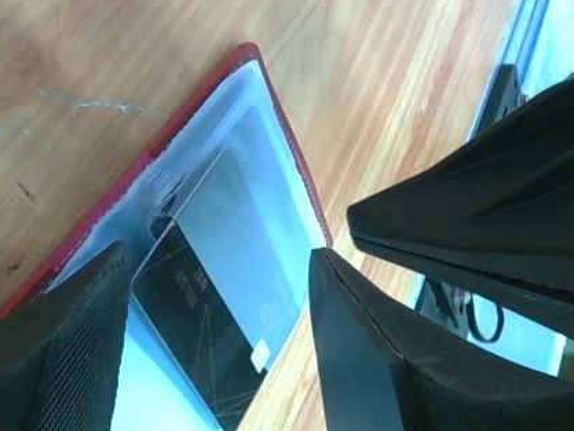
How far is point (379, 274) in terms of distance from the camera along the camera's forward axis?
0.322m

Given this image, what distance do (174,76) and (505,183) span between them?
100 millimetres

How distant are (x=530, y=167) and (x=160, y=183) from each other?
104mm

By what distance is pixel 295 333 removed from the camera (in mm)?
255

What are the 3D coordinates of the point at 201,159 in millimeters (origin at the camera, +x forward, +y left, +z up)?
(174, 26, 17)

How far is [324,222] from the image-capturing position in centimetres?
25.6

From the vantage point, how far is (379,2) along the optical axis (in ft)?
0.926

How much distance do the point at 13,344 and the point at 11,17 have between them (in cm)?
8.2

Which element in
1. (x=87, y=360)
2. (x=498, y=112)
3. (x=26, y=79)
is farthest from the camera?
(x=498, y=112)

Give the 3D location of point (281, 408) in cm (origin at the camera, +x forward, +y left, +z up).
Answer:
(25.3, 0.3, -8.0)

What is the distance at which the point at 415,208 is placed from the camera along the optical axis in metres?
0.180

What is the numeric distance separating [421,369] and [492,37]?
41.5cm

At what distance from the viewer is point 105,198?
0.518 ft

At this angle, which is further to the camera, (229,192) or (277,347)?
(277,347)

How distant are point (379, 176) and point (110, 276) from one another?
207 mm

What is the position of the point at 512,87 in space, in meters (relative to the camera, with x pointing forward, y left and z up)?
(0.467, -0.171, 0.098)

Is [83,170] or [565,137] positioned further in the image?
[565,137]

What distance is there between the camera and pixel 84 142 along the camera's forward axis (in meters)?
0.150

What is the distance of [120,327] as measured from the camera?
0.410 ft

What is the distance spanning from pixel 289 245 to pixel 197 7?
8.8cm

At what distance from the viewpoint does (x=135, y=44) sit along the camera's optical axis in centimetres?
16.0

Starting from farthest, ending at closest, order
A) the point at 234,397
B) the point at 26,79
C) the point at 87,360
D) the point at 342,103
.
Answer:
1. the point at 342,103
2. the point at 234,397
3. the point at 26,79
4. the point at 87,360

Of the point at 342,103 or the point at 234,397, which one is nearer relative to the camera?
the point at 234,397
